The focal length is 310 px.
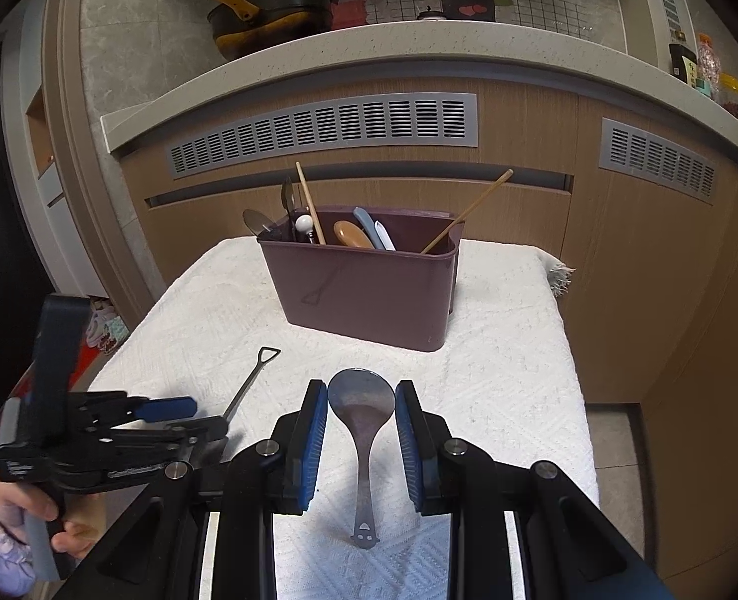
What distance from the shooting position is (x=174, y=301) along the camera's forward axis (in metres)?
0.396

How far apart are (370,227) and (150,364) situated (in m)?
0.304

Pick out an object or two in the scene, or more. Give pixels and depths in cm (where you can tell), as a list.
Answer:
- maroon utensil holder (362, 290): 26.6 cm
- floor (612, 433)
- cloth-covered table (512, 370): 25.5 cm
- metal rice spoon (362, 414): 12.4 cm

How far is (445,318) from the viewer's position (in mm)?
269

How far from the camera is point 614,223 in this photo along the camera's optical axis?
367 millimetres

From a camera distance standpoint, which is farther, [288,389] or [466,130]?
[466,130]

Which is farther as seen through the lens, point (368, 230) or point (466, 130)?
point (466, 130)

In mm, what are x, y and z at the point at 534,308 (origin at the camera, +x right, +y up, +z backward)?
(191, -9, -318)

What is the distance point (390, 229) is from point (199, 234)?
1.666 ft

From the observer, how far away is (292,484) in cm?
6.5

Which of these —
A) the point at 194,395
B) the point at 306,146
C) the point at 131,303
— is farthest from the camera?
the point at 131,303

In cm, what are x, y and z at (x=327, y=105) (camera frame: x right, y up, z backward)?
(-5.9, 29.1, -39.0)

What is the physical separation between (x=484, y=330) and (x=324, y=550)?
9.77 inches

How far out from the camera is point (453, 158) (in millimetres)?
398

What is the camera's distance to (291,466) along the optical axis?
2.76 inches

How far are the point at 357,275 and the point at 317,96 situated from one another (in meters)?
0.319

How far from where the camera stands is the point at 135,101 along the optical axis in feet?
1.657

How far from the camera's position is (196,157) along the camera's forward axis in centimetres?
48.7
